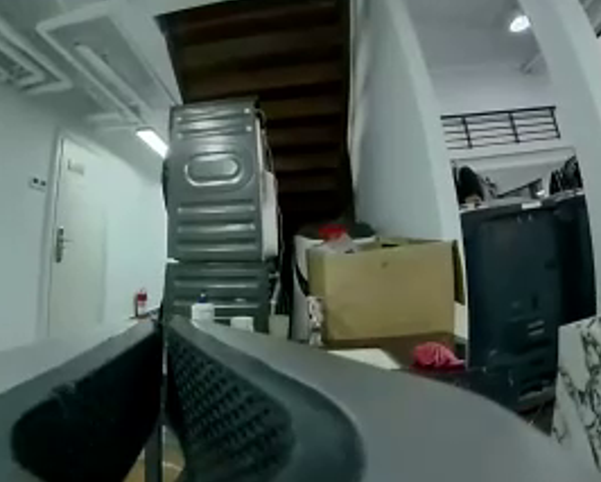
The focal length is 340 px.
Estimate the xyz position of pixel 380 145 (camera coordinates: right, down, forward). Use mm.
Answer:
(583, -639, 2473)

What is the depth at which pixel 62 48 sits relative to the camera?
1.63 m

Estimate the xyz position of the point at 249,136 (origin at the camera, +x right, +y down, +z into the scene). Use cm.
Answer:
(-24.1, -52.5, 171.0)

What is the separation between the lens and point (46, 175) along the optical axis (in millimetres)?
2403

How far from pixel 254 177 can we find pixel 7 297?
2.14 metres

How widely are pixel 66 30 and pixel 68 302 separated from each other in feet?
8.23

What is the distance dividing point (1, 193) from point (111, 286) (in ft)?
6.44

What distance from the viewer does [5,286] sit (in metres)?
2.01

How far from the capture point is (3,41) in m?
1.35

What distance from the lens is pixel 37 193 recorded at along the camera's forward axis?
230.7 cm

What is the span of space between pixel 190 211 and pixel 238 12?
1.38 m

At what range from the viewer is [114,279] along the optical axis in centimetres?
370.5

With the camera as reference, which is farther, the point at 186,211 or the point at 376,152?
the point at 376,152

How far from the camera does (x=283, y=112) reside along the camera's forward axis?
2.59m

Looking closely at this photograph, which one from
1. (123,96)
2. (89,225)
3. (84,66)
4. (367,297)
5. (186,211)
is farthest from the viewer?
(89,225)

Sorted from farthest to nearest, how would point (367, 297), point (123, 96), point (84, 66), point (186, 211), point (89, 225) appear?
point (89, 225)
point (123, 96)
point (84, 66)
point (186, 211)
point (367, 297)

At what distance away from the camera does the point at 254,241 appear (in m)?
1.69

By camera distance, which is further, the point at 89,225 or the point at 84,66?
the point at 89,225

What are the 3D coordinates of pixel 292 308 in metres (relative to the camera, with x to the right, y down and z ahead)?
(-0.047, 0.474, 2.536)

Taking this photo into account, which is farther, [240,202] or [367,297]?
[240,202]

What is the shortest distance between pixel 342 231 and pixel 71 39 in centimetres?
222.2

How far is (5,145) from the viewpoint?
6.170ft

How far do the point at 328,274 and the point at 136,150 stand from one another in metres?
3.74
